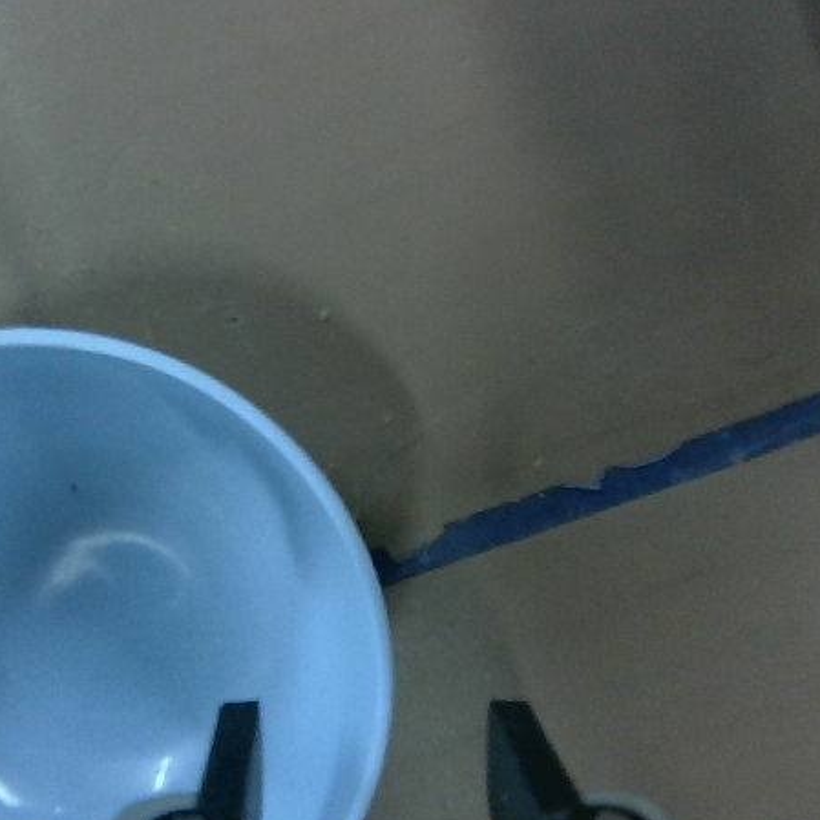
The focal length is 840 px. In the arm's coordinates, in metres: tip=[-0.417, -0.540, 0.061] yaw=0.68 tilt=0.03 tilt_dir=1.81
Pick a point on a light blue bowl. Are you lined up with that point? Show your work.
Light blue bowl: at (22, 548)
Where the gripper would land: (380, 732)
Gap right in the picture ≈ -0.083 m
Gap up in the picture ≈ 0.029 m
Picture right, in the arm's axes = (cos(yaw), sin(yaw)) = (cos(0.68), sin(0.68)) = (0.778, 0.629)
Picture up, in the arm's axes = (-sin(yaw), cos(yaw)) = (-0.629, 0.778)
Move = gap right × picture right + gap up × picture up = -0.083 × (0.778, 0.629) + 0.029 × (-0.629, 0.778) = (-0.083, -0.030) m
New position = tip + move = (-0.417, -0.540) + (-0.083, -0.030) = (-0.500, -0.570) m
Length of the move = √((-0.083)² + (-0.030)²) = 0.088 m
Lined up (within 0.02 m)? 0.088 ≥ 0.02, so no
